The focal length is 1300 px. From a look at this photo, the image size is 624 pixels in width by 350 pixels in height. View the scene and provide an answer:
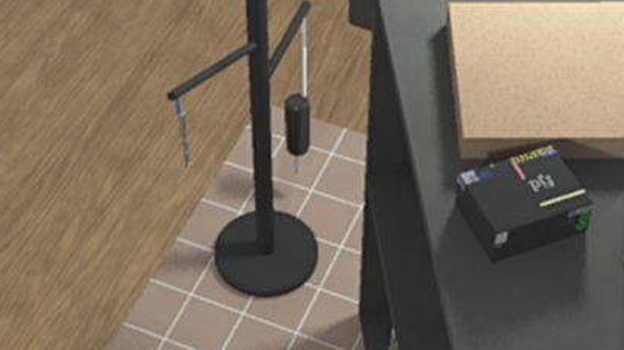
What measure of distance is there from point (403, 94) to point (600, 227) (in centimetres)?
16.8

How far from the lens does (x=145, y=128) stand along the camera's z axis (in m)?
2.44

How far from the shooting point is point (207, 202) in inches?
56.68

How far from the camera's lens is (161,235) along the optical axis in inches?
89.66

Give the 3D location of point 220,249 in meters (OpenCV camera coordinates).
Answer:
(-0.098, 0.079, 1.380)

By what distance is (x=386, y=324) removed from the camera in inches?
52.03

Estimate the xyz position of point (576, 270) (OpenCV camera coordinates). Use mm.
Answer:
(165, 59, 821)

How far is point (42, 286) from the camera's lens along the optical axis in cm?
220.5

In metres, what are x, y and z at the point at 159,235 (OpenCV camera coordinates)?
(-0.267, 0.106, 2.277)

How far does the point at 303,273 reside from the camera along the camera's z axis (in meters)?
1.36

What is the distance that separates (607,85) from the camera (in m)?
0.90

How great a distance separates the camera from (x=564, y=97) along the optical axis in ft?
2.92

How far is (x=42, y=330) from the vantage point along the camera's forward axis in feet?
7.04
